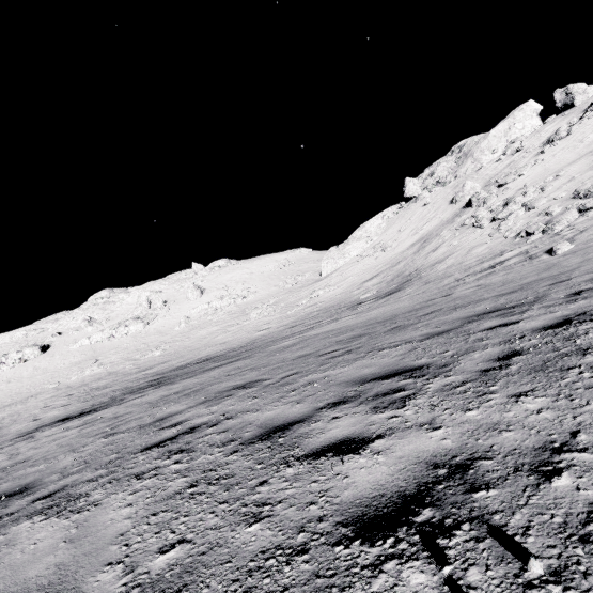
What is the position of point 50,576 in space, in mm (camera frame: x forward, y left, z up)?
(2333, 1707, -1947)

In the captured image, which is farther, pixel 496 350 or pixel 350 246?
pixel 350 246

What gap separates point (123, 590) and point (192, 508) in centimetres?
74

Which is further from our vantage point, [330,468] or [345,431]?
[345,431]

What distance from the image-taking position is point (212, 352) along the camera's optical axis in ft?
101

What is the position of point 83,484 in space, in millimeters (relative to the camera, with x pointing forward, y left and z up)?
(4171, 2625, -2327)

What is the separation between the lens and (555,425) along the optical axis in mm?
2224

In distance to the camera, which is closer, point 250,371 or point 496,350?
point 496,350

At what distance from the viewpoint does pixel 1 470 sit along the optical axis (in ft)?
25.4

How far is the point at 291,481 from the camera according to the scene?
2.59 m

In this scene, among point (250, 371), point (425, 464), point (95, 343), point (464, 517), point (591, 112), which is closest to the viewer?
point (464, 517)

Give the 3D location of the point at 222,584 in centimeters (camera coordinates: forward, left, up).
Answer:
(173, 38, -149)

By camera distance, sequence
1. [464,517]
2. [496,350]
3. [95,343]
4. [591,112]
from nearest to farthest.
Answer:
[464,517], [496,350], [591,112], [95,343]

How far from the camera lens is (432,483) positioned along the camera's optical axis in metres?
2.03

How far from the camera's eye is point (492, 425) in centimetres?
247

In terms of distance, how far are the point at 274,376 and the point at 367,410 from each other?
415 cm

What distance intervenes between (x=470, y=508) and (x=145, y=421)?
7144 millimetres

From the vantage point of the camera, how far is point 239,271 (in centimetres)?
6419

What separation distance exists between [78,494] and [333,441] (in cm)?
308

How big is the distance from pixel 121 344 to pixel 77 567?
2052 inches

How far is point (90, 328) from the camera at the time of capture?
56.2 metres

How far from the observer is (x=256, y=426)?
4208 mm

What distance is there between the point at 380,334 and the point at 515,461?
7.12m
